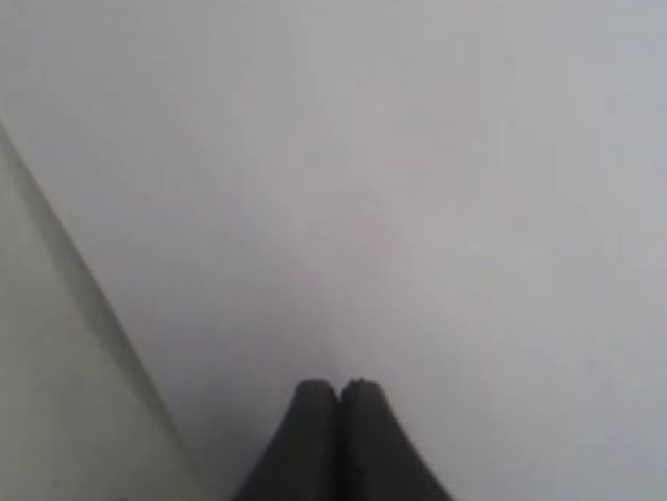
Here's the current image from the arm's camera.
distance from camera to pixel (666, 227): 20 centimeters
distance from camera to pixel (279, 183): 15 centimeters
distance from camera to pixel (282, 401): 14 centimeters
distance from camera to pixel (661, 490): 17 centimeters
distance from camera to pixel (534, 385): 16 centimeters
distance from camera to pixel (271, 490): 8 centimeters
